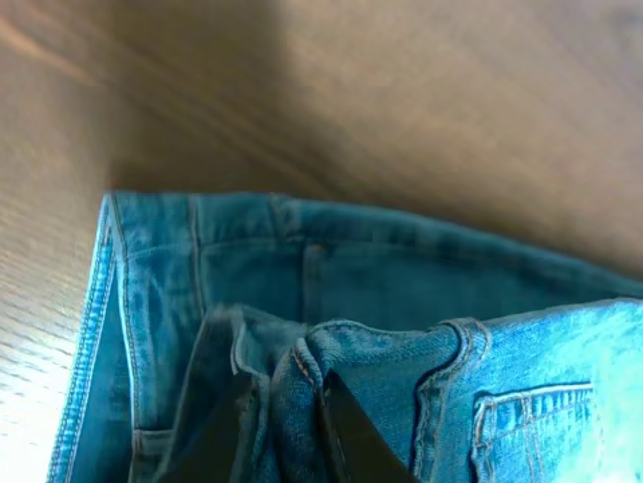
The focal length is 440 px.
How far from the camera would you say point [248, 138] is? A rough figure will do. -> 23cm
What depth does the camera see point [79, 357] at? A rough figure will do. -> 19cm
Estimate the extra distance from the camera to point [492, 136] compared with point [170, 61]. A rough figure will do. -> 9cm
50cm — is point [144, 101] closer than that to the camera? True or false? -> True
Is it more than 12cm from the camera to point [284, 40]? True or false? -> True
what is distance of point [161, 395] to the camera
A rough figure will do. -> 19cm
